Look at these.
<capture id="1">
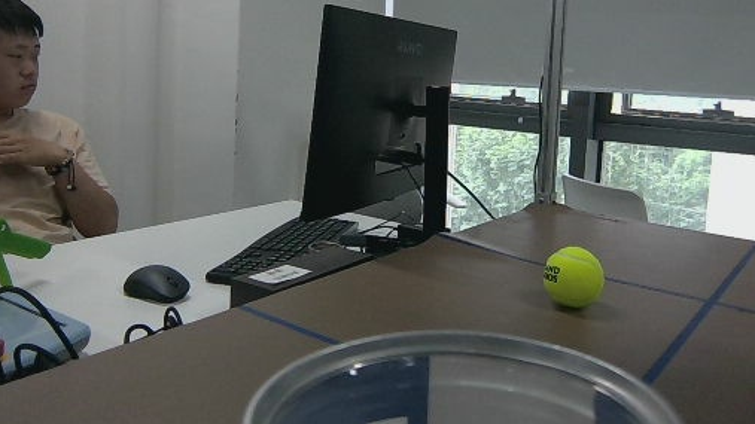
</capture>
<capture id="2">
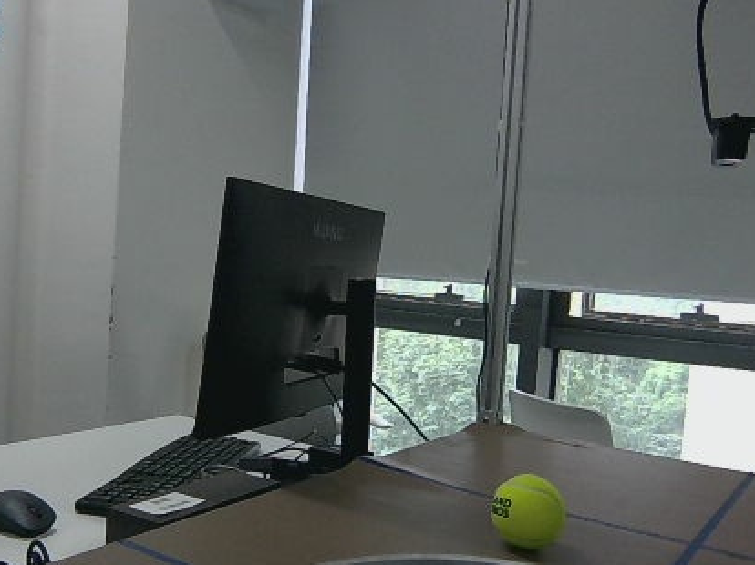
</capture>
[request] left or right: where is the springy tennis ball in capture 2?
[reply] Right
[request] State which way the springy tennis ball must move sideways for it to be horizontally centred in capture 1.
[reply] Left
